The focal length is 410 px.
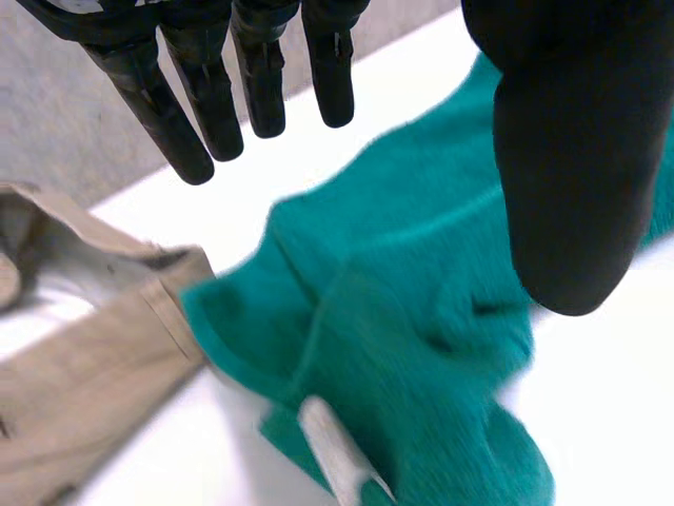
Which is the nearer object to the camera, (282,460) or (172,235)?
(282,460)

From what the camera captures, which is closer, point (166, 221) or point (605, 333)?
point (605, 333)

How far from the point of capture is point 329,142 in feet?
1.570

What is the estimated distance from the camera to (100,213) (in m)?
0.558

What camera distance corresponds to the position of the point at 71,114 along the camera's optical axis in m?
0.544

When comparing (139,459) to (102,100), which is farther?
(102,100)

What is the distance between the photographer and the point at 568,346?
0.769 ft

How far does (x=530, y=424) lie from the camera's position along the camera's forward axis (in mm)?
210

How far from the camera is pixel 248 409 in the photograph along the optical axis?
0.234 m

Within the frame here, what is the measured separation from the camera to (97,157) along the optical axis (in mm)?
581

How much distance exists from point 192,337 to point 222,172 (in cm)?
29.8

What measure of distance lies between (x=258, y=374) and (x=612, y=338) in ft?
0.666

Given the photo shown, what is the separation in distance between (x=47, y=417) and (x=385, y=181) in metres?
0.282

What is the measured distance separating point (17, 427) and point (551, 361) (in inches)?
11.77

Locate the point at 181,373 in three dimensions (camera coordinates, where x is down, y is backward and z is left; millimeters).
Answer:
(73, -255, 97)

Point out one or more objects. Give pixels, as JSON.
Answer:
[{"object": "towel", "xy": [421, 317]}]

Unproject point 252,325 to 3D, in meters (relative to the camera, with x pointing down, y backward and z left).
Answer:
(0.044, -0.262, 0.054)

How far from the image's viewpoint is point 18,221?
0.332 m
